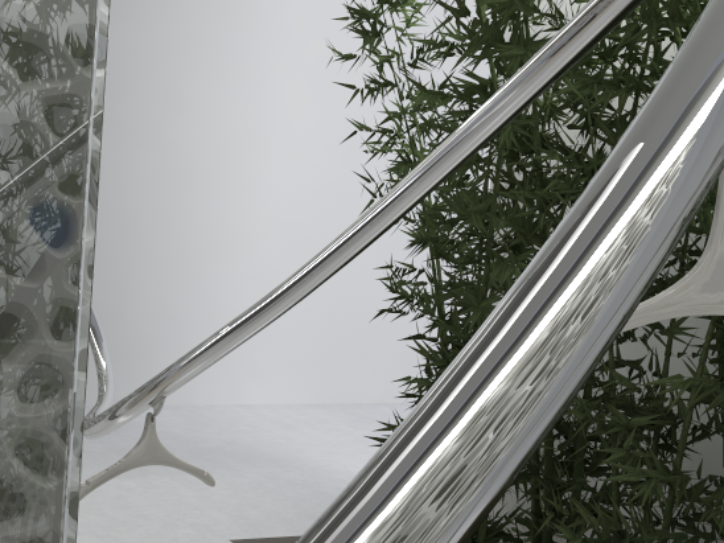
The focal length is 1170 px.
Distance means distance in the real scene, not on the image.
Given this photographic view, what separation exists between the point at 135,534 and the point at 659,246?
16.2ft

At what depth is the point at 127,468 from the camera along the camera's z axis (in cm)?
292

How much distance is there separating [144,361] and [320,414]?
1.38 metres

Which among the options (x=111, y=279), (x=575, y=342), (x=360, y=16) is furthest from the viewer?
(x=111, y=279)

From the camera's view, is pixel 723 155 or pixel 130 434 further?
pixel 130 434

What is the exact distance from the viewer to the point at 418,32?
9.56m

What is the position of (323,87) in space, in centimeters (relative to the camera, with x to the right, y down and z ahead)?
(-31, -145, 919)

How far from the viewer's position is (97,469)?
650 centimetres

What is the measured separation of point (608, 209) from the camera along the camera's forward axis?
648 mm

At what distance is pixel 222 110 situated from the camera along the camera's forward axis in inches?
347

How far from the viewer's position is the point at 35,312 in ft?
4.59

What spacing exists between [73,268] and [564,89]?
8.83 feet

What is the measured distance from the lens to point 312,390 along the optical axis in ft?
30.6

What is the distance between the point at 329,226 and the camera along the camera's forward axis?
931cm

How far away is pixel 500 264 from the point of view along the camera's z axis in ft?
12.3

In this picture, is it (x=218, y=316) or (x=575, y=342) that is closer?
(x=575, y=342)

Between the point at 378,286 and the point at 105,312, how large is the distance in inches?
89.7

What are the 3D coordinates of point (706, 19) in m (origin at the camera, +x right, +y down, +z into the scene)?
(0.22, -0.16, 0.76)

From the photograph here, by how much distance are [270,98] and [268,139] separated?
32 centimetres

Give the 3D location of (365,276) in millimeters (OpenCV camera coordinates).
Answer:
(23, 40, 9484)

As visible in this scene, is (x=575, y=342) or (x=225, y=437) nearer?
(x=575, y=342)

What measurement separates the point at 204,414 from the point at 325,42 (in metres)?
3.04

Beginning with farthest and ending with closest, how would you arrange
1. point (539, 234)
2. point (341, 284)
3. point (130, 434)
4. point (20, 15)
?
point (341, 284)
point (130, 434)
point (539, 234)
point (20, 15)
